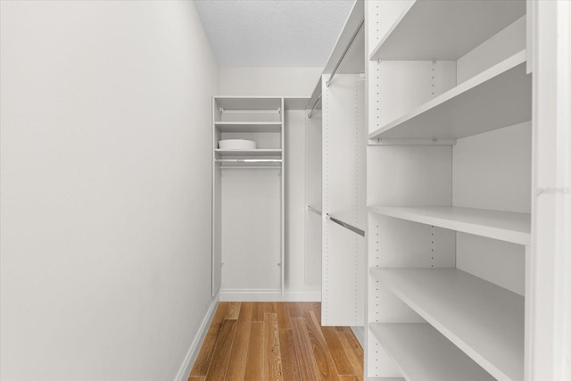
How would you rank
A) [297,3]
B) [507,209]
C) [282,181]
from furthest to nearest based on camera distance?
[282,181]
[297,3]
[507,209]

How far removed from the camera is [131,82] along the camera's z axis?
1202 mm

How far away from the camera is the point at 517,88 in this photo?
2.23 feet

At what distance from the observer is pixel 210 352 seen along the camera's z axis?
2236mm

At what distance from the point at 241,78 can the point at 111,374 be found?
8.98ft

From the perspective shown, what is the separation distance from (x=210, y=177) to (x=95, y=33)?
186 cm

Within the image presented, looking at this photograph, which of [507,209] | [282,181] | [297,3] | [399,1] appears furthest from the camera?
[282,181]

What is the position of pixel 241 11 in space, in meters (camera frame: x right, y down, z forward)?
(-0.30, -1.21, 2.24)

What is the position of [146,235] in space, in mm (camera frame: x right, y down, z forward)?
(-560, 180, 1336)

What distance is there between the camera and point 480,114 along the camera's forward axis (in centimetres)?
90

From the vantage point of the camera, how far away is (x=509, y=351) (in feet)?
2.18

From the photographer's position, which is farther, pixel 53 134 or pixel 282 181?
pixel 282 181

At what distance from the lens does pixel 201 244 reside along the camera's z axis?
94.9 inches

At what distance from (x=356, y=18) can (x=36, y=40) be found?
1267 mm

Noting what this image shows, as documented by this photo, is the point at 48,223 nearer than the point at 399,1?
Yes

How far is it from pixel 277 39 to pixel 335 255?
174 cm

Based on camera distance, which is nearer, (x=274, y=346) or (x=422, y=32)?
(x=422, y=32)

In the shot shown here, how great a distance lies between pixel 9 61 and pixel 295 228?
9.07ft

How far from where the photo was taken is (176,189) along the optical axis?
69.7 inches

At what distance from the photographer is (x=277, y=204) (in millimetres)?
3256

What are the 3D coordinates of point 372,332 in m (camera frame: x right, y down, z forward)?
(0.33, 0.53, 1.24)

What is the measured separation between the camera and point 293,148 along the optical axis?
3.21 meters

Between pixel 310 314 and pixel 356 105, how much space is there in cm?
181
